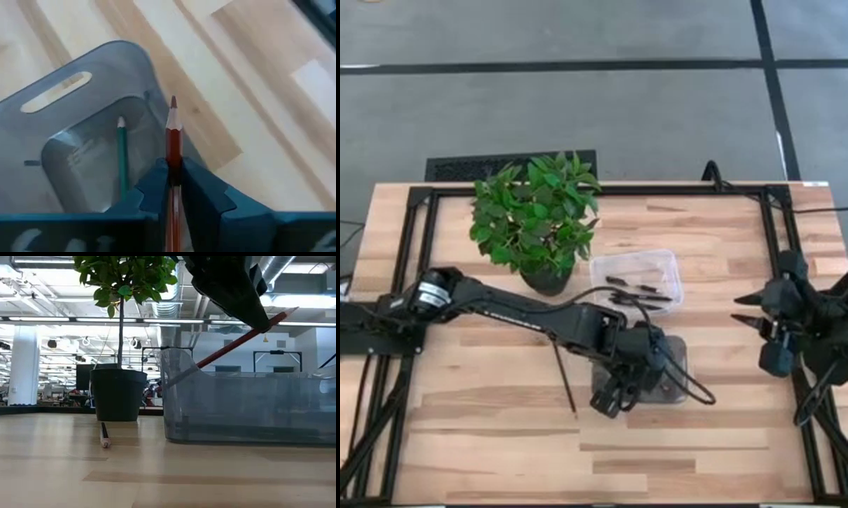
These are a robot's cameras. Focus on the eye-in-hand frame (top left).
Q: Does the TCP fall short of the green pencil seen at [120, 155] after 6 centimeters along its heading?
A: yes
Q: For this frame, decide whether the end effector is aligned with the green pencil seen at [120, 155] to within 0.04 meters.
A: no
